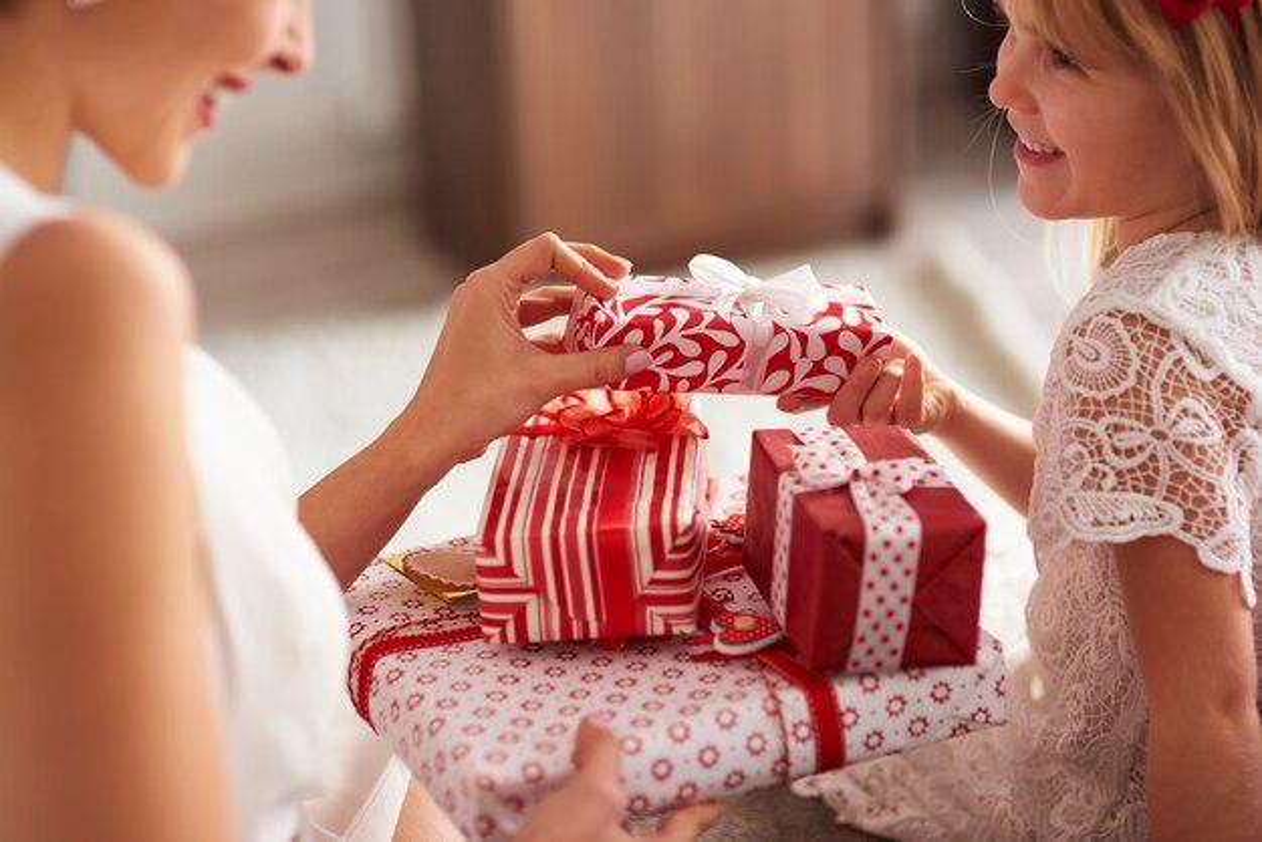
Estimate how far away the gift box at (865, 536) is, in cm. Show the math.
Endpoints: (864, 426), (864, 674)
Physical size ≈ 16.2 cm
Size in pixels = 674 - 426 = 248 px
Focal length ≈ 1630 px
Depth = focal length · physical size / size in pixels = 1630 · 16.2 / 248 = 106.5 cm
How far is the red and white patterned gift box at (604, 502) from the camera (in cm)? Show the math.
Endpoints: (590, 390), (590, 642)
Physical size ≈ 17.3 cm
Size in pixels = 642 - 390 = 252 px
Depth = focal length · physical size / size in pixels = 1630 · 17.3 / 252 = 111.9 cm
